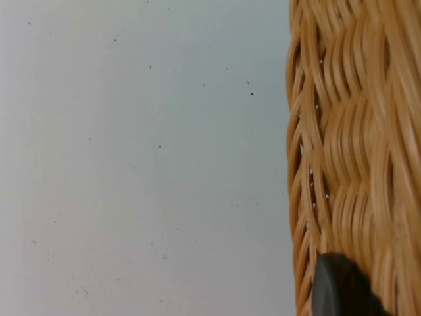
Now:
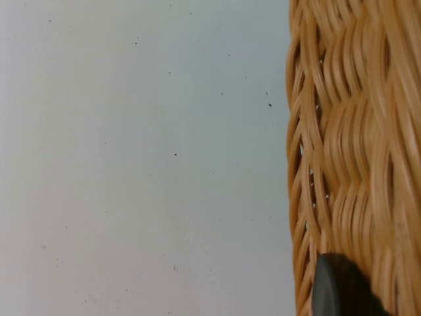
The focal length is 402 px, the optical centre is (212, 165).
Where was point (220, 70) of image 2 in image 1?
[201, 64]
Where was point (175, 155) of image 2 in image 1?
[159, 147]
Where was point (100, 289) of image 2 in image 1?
[91, 280]
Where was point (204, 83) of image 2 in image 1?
[187, 77]
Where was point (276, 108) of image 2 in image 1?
[258, 98]
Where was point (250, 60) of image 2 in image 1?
[231, 52]
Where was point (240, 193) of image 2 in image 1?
[225, 183]
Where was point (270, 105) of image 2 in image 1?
[251, 94]
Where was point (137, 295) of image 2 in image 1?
[127, 285]
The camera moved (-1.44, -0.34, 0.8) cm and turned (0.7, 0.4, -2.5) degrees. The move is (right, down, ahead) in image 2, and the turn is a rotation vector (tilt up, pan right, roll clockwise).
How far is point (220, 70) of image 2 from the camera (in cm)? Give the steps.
Same point in image 1: (201, 64)
Lens distortion: small
Without the rotation = (201, 64) rotated by (-0.7, -0.4, 2.5) degrees = (203, 69)
Disparity in x = 203 - 220 = -17 px
Pixels from centre = 203 - 212 = -9 px
Depth = (focal length * move right - pixels from centre * move ahead) / disparity = (402 * (-1.44) - (-9) * 0.8) / (-17) = (-578.88 - (-7.2)) / (-17) = -571.68 / (-17) = 33.6 cm
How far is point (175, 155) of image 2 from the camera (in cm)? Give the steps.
Same point in image 1: (159, 147)
Lens distortion: small
Without the rotation = (159, 147) rotated by (-0.7, -0.4, 2.5) degrees = (157, 150)
Disparity in x = 157 - 175 = -18 px
Pixels from centre = 157 - 212 = -55 px
Depth = (focal length * move right - pixels from centre * move ahead) / disparity = (402 * (-1.44) - (-55) * 0.8) / (-18) = (-578.88 - (-44)) / (-18) = -534.88 / (-18) = 29.7 cm
